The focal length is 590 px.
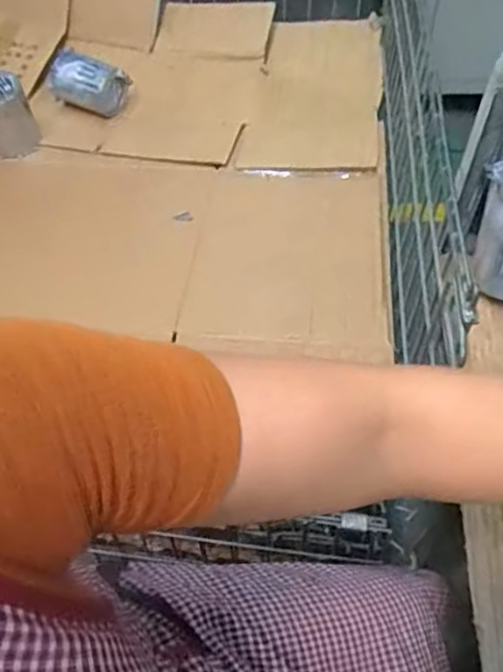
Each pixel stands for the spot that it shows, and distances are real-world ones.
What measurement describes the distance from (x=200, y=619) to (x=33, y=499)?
345 mm

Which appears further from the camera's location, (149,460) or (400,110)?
(400,110)

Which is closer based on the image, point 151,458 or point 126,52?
point 151,458

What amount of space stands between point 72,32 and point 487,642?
1293mm

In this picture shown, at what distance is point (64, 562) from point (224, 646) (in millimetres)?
312

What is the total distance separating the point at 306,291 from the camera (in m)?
0.870

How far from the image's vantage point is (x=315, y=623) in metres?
0.565

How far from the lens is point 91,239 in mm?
1116

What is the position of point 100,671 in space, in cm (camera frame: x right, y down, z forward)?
(-6.6, 14.7, 25.1)

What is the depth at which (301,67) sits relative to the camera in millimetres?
1180

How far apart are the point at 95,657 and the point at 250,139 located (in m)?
0.940

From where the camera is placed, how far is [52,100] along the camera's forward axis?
1.138 meters

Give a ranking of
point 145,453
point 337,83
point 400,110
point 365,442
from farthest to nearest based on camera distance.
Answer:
point 337,83, point 400,110, point 365,442, point 145,453

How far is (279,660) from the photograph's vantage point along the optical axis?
519 millimetres

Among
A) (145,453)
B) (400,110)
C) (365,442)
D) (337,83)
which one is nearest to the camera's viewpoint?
(145,453)

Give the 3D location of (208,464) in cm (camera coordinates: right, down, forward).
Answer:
(-1.9, 5.6, 25.4)

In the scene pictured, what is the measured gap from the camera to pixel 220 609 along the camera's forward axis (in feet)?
1.701

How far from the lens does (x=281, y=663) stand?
0.518 meters

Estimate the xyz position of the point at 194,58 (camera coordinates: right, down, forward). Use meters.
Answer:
(-0.115, -0.559, 1.202)

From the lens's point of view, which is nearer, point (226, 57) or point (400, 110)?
point (400, 110)

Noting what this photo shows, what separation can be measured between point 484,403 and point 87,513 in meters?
0.216

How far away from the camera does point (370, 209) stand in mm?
884

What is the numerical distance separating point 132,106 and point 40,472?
1096 millimetres
